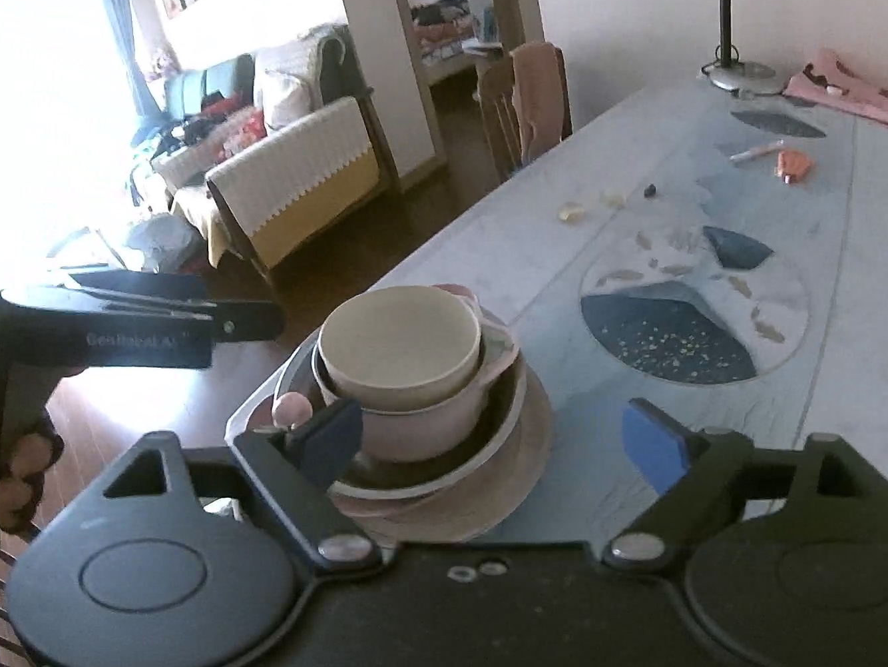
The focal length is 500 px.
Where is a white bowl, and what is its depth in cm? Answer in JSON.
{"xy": [395, 348], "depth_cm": 33.3}
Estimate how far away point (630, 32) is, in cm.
125.9
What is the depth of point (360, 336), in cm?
34.1
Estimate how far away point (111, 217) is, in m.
3.115
